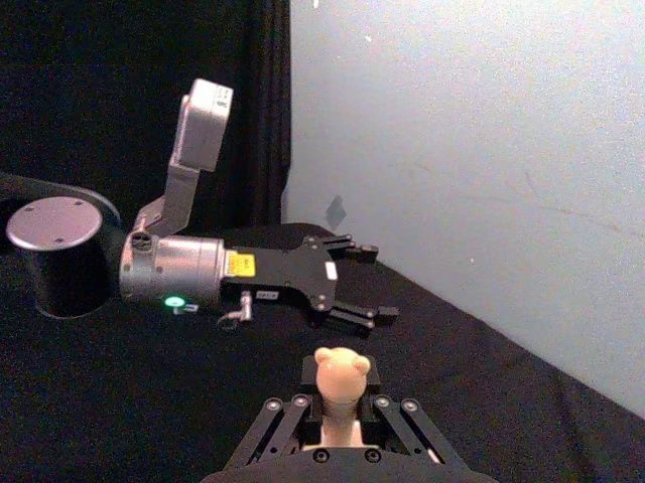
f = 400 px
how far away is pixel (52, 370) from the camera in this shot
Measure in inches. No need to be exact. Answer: 15
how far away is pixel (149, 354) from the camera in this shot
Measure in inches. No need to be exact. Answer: 17
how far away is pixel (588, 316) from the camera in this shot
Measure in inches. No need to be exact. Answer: 17
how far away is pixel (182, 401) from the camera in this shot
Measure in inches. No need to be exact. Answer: 14
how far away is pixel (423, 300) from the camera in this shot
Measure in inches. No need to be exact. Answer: 23
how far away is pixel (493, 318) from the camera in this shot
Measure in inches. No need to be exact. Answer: 21
